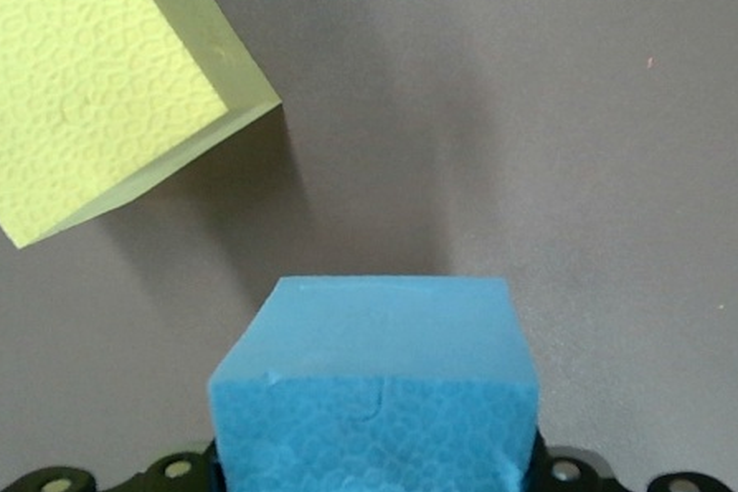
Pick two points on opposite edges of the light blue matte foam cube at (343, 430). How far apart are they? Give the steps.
True size ≈ 5.8 cm
Edge pixels: (217, 430), (535, 430)
Size in the image = 535 - 217 = 318 px
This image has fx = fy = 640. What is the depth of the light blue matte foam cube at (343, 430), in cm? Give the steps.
Depth = focal length × true size / size in the image = 640 × 5.8 / 318 = 11.7 cm
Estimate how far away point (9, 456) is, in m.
0.224
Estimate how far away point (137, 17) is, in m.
0.141
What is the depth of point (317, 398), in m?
0.113
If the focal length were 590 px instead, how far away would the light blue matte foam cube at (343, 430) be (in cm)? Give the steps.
Depth = focal length × true size / size in the image = 590 × 5.8 / 318 = 10.8 cm
